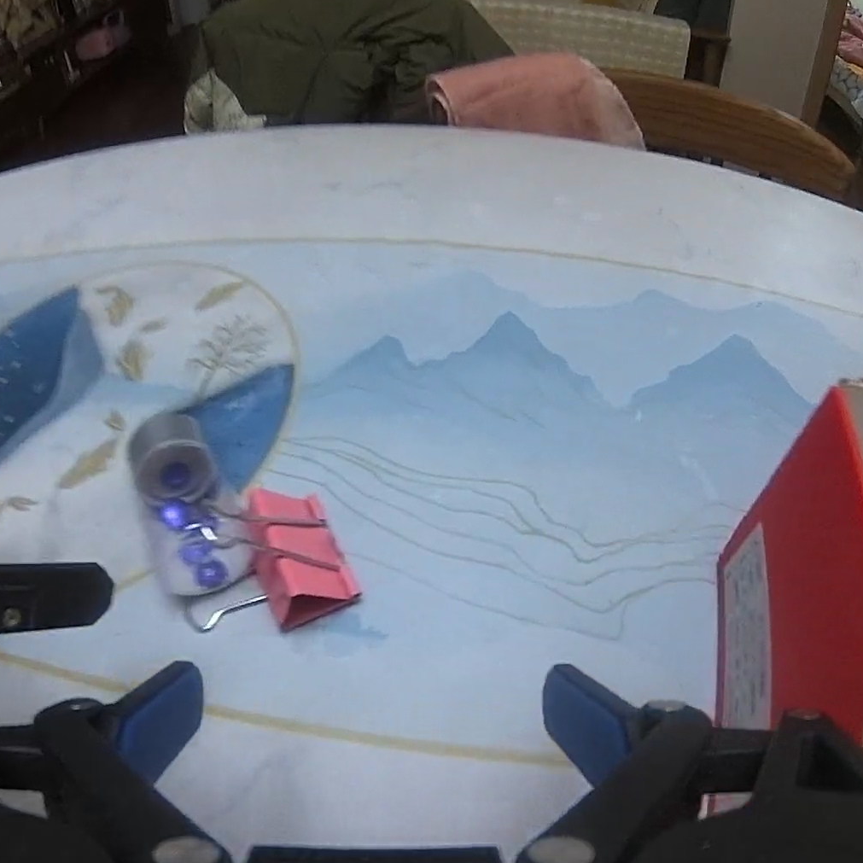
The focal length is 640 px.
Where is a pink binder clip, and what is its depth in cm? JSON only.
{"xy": [302, 590], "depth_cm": 22.6}
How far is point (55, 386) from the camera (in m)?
0.330
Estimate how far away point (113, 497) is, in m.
0.285
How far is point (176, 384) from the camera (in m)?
0.319
